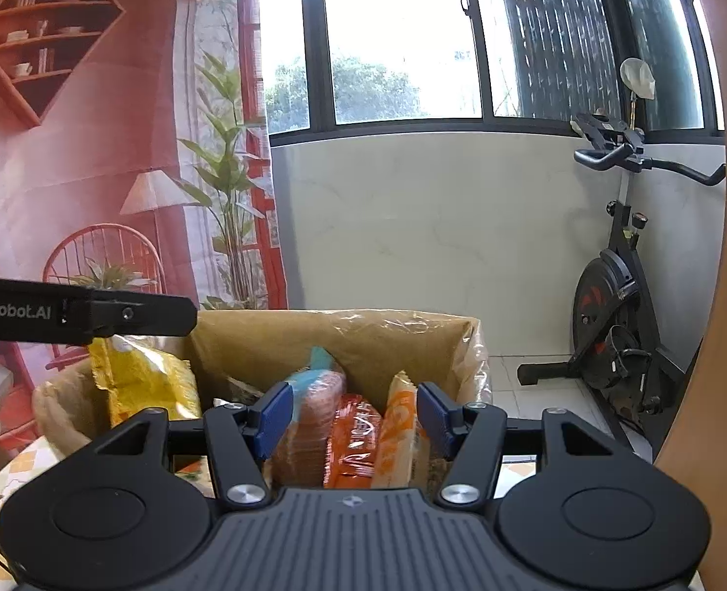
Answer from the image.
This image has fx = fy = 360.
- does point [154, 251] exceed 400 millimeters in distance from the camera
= Yes
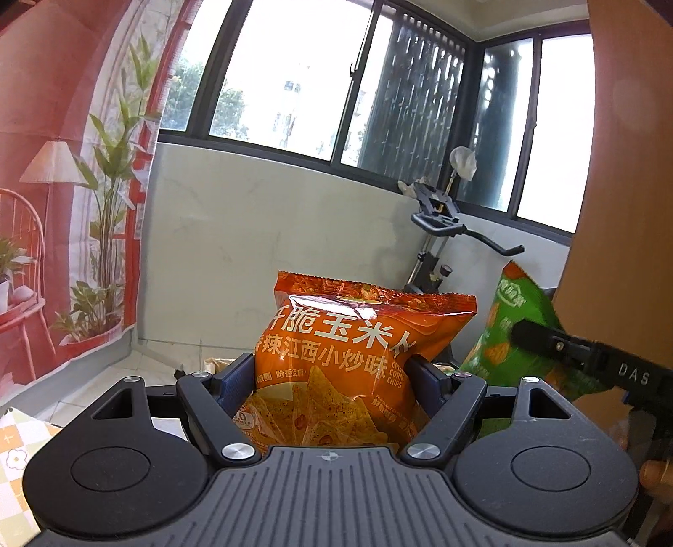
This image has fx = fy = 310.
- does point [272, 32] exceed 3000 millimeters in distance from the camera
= No
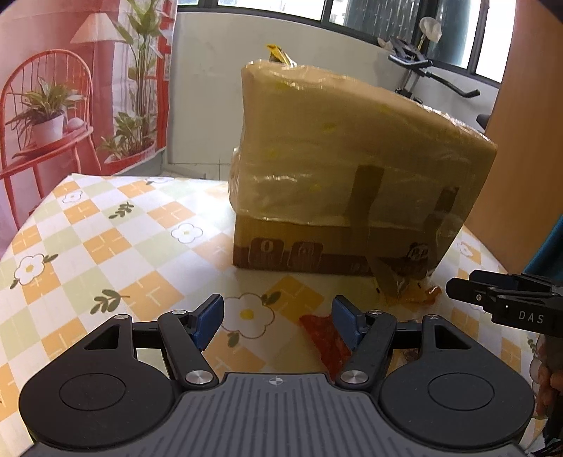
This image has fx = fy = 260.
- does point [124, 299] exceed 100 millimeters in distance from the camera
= Yes
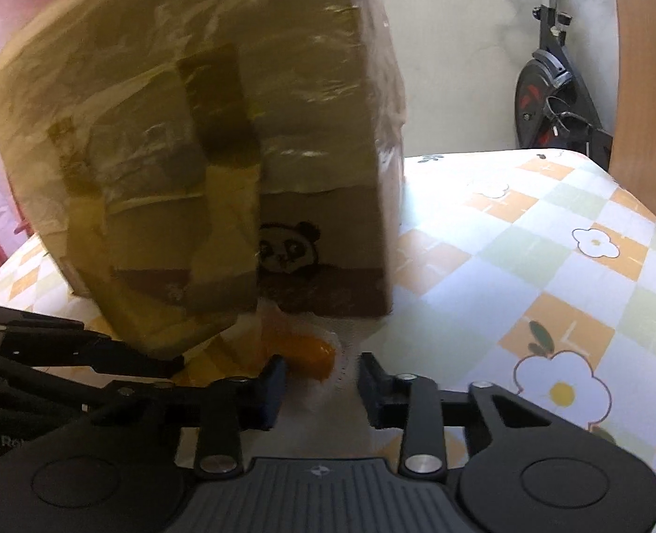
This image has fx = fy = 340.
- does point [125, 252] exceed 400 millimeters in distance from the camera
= No
